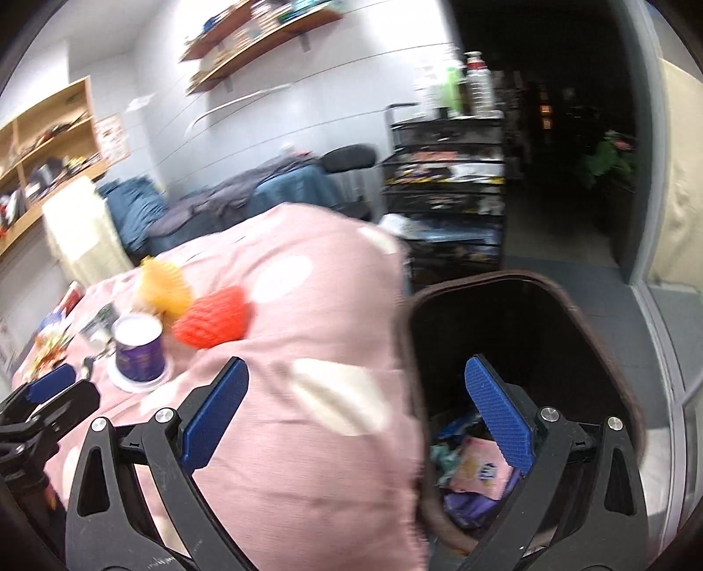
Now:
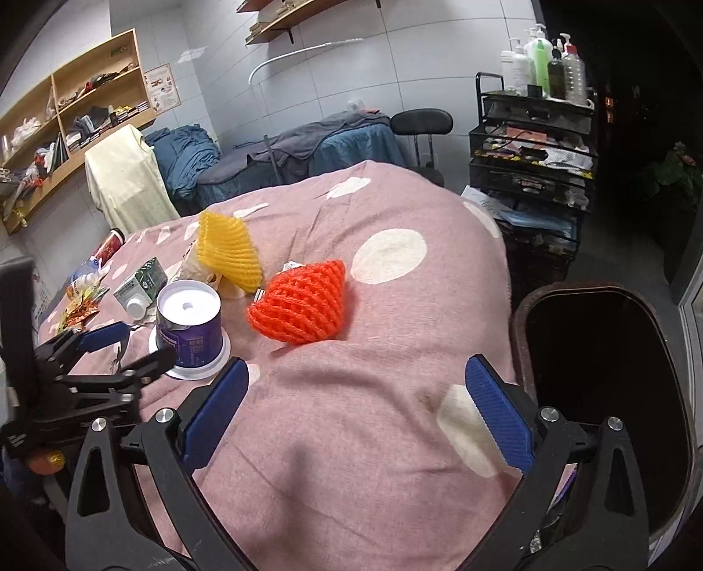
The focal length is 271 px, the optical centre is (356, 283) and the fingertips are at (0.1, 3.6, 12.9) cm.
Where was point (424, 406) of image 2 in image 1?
[278, 373]
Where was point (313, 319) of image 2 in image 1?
[217, 327]
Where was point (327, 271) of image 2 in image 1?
[227, 293]
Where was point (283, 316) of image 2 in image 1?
[196, 327]
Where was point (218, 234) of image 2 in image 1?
[156, 277]
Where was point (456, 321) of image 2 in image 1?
[322, 319]
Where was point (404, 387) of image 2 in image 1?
[266, 362]
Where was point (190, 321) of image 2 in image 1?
[136, 342]
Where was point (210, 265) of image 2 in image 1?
[152, 301]
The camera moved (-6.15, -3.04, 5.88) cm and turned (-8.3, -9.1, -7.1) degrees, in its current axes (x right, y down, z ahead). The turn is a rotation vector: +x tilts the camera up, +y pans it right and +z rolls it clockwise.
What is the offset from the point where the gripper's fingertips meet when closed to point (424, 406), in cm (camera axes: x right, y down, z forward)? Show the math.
In image 1: (278, 373)
Lens distortion: too large to triangulate
Depth by eye ≈ 11.8 cm
Right of the camera ≈ 3.2 cm
Down from the camera ≈ 5.9 cm
Offset = (right, down, depth) − fingertips = (3.2, 5.9, 11.8) − (0.1, 3.6, 12.9) = (3.1, 2.3, -1.1) cm
Between the fingers? no
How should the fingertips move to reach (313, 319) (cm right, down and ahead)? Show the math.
In image 1: (217, 327)
Lens distortion: too large to triangulate
Depth by eye ≈ 17.5 cm
Right of the camera = (x − centre x) × depth / focal length = (313 − 356) × 17.5 / 271 = -2.8 cm
Down from the camera = (y − centre y) × depth / focal length = (319 − 283) × 17.5 / 271 = 2.3 cm
Offset = (right, down, depth) − fingertips = (-2.8, 2.3, 17.5) − (0.1, 3.6, 12.9) = (-2.9, -1.3, 4.6) cm
Between the fingers? no
